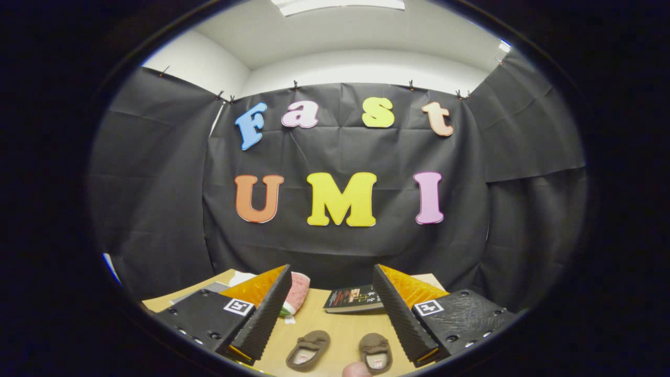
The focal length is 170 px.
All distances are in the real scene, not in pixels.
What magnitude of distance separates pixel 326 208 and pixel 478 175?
90.7 centimetres

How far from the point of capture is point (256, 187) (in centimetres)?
92.5

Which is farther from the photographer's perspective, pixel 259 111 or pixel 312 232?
pixel 259 111

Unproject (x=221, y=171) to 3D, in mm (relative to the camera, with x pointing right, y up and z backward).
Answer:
(-806, 154, -936)

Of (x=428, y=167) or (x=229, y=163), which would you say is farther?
(x=229, y=163)

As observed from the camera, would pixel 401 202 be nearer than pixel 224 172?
Yes

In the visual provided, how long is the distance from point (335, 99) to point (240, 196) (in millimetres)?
922

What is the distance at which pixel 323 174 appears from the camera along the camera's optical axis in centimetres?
87.8

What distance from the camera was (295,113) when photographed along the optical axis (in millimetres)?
953

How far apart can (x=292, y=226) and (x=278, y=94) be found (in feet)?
3.54

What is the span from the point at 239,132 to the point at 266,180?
0.53 metres

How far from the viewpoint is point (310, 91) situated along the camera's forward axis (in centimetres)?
96.9

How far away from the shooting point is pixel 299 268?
2.653ft

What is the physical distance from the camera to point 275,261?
0.82 meters

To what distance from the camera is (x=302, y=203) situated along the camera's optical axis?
875 millimetres

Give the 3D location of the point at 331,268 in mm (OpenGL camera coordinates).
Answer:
(-46, -465, -795)

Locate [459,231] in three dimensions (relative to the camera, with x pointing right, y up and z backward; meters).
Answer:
(0.665, -0.258, -0.735)

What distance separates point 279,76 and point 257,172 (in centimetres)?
118.0

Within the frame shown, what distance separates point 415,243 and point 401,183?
36.5 cm

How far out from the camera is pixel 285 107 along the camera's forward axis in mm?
977

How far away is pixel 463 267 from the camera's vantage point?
2.277 ft
